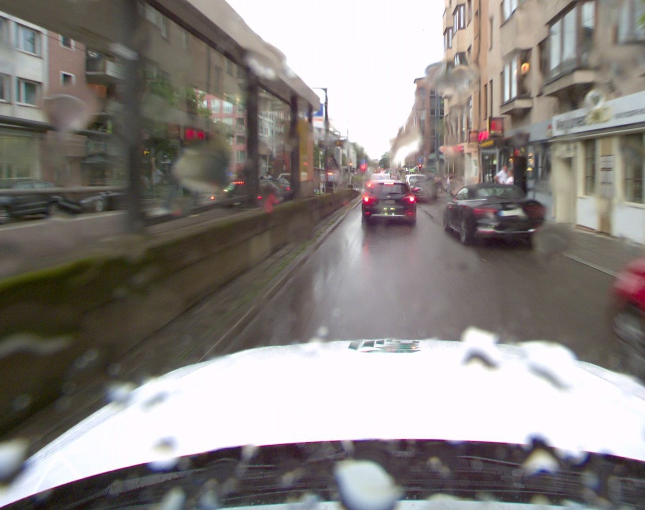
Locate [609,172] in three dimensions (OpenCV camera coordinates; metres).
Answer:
(6.99, -1.92, 9.57)

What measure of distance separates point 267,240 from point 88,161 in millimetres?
28995

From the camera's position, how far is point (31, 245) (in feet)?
12.9

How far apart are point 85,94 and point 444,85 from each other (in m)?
26.7

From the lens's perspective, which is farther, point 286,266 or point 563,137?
point 563,137

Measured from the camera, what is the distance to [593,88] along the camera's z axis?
10.0 metres

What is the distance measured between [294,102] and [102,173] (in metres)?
7.56

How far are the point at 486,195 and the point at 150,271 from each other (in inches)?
291

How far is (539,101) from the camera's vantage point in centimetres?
1379

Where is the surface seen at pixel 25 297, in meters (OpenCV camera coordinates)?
(-1.62, 0.20, 2.72)

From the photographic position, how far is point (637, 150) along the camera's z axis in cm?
869

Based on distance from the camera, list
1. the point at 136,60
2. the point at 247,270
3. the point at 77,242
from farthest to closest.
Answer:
the point at 247,270, the point at 77,242, the point at 136,60

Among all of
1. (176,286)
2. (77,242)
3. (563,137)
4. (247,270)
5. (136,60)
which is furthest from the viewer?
(563,137)

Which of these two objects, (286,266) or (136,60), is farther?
(286,266)

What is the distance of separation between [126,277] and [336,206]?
1536 cm

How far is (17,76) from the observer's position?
2572cm

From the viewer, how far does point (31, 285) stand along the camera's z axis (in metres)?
2.73

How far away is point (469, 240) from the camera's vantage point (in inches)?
377

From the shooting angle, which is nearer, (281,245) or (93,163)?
(281,245)

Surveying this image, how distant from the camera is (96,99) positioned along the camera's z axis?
102 ft

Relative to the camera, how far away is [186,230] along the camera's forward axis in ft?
15.7

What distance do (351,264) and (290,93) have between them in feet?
15.2

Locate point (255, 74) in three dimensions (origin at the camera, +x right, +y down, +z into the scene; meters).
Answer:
(-1.11, -2.97, 7.05)
